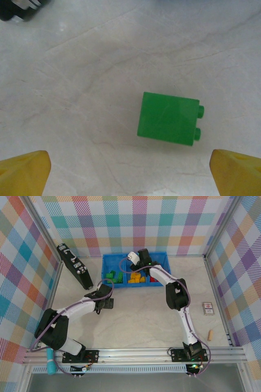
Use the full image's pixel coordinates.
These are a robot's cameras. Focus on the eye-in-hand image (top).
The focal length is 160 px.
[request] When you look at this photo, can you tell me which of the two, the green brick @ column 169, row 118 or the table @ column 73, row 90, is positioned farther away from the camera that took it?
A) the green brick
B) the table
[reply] B) the table
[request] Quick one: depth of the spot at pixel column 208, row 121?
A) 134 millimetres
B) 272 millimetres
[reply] A) 134 millimetres
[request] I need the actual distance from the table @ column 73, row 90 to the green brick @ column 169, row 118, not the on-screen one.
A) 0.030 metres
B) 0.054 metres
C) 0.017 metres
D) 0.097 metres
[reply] D) 0.097 metres
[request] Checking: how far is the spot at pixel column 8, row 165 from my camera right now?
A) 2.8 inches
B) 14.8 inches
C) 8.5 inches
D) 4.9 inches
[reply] A) 2.8 inches
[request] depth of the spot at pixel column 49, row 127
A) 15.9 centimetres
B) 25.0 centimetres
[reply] A) 15.9 centimetres
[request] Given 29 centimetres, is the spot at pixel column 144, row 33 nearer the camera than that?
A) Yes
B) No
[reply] A) Yes
